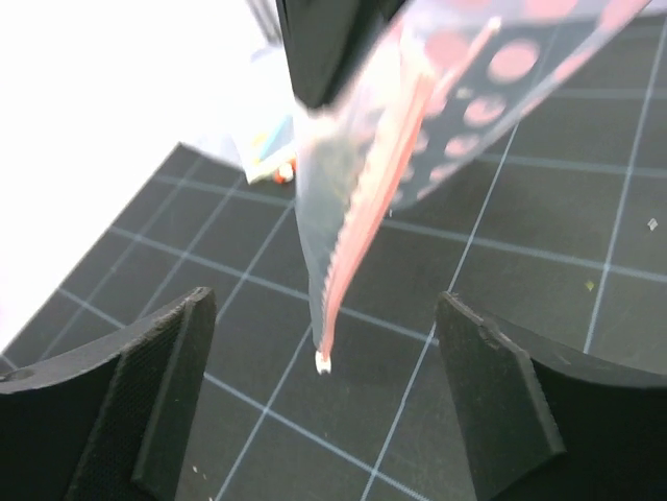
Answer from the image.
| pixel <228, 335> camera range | 41.4cm |
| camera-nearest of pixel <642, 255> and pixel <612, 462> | pixel <612, 462> |
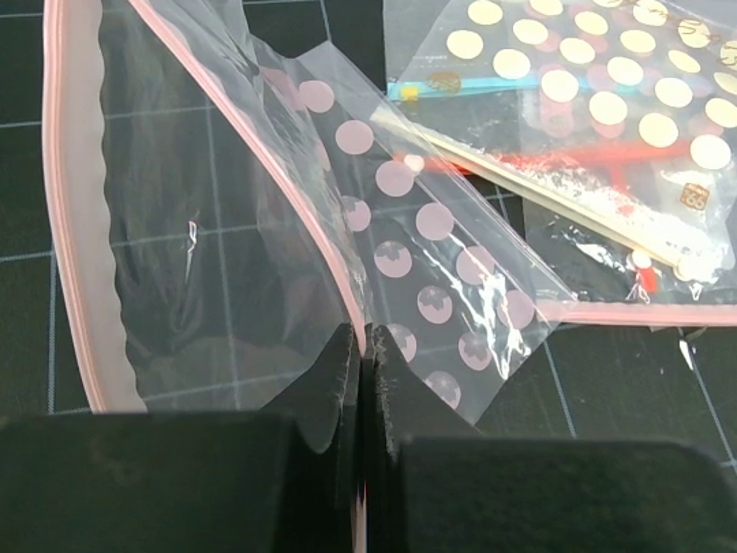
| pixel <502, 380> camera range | 35.2cm |
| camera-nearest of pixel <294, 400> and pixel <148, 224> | pixel <294, 400> |
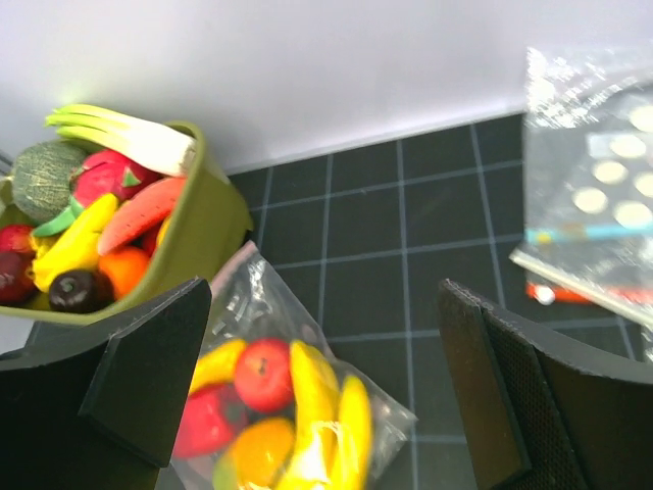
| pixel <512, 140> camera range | 52.7cm |
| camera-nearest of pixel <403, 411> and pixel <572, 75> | pixel <403, 411> |
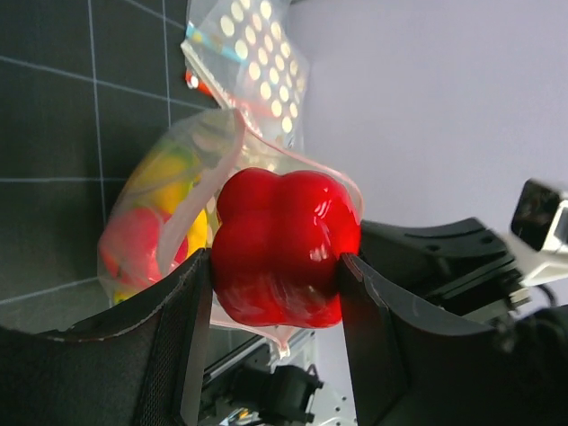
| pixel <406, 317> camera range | 7.5cm |
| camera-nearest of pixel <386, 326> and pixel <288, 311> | pixel <386, 326> |
